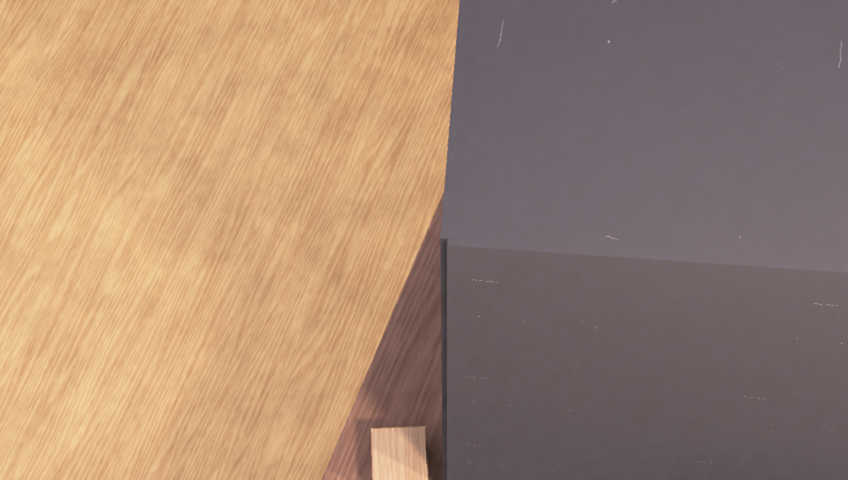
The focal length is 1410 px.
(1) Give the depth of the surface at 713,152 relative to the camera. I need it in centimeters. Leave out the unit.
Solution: 72
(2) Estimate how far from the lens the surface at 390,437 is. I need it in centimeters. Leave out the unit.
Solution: 124
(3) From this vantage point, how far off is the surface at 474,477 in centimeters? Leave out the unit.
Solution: 118
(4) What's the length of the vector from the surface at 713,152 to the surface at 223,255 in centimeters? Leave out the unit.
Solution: 143
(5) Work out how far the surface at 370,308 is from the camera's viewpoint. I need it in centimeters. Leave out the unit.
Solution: 204
